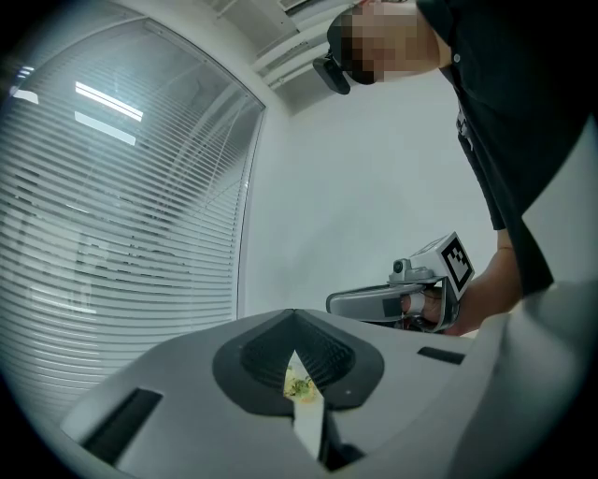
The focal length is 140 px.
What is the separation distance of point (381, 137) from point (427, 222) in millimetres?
536

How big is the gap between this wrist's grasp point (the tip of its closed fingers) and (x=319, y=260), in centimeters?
53.7

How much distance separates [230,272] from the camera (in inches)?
19.87

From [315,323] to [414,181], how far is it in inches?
28.61

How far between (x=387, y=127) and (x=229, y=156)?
88.1cm

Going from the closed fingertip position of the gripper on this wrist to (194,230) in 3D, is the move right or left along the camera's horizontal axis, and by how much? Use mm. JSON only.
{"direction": "left", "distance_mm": 357}

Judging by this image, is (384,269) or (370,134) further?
(370,134)

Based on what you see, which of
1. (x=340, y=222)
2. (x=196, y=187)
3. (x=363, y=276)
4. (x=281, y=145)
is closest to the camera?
(x=196, y=187)

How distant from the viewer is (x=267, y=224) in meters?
0.675

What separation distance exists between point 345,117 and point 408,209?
797mm

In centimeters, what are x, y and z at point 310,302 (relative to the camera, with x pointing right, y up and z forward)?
(5.7, -28.6, 60.6)

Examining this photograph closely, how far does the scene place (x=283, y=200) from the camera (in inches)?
32.17

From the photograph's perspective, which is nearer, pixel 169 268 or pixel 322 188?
pixel 169 268

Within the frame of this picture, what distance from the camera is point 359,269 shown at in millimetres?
544

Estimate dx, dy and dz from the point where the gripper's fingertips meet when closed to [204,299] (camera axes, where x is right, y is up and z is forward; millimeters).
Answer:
(-321, -148, 290)

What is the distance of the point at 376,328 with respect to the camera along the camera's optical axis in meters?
0.065

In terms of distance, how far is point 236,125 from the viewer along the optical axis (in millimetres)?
610

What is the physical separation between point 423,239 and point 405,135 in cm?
58.1

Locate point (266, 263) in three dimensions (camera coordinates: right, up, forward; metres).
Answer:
(-0.142, -0.108, 0.628)

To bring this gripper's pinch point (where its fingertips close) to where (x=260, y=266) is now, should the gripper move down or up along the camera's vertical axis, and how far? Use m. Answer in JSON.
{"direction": "down", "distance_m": 0.062}

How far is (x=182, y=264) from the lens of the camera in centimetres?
36.5

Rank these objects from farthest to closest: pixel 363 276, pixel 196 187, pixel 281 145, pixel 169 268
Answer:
pixel 281 145, pixel 363 276, pixel 196 187, pixel 169 268

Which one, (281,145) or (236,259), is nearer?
(236,259)

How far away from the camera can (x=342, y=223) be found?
2.049 ft

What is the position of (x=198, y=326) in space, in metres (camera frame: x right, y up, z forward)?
(-0.323, -0.284, 0.358)

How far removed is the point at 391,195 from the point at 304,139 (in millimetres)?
753

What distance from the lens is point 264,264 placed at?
62.0cm
